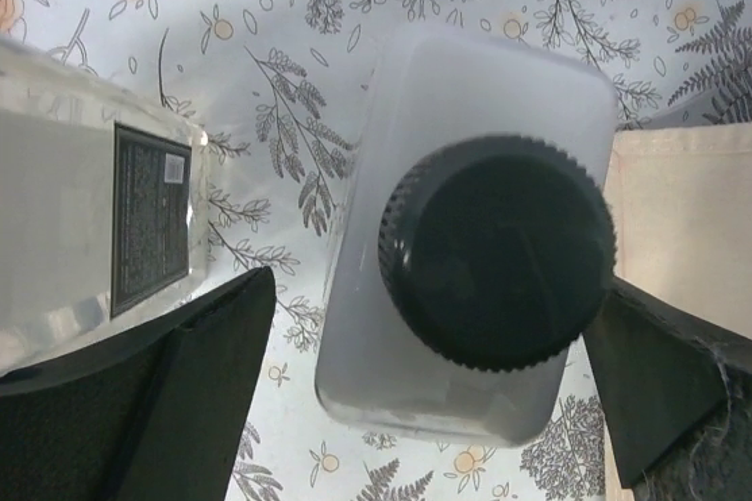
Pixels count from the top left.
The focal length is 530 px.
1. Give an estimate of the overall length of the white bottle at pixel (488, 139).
approx. 71 millimetres
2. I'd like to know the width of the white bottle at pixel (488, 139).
approx. 44 millimetres
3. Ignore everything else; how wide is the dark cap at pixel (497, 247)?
approx. 35 millimetres
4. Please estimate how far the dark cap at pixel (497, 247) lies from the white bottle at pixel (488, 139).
approx. 15 millimetres
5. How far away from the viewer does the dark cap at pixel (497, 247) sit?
approx. 74 millimetres
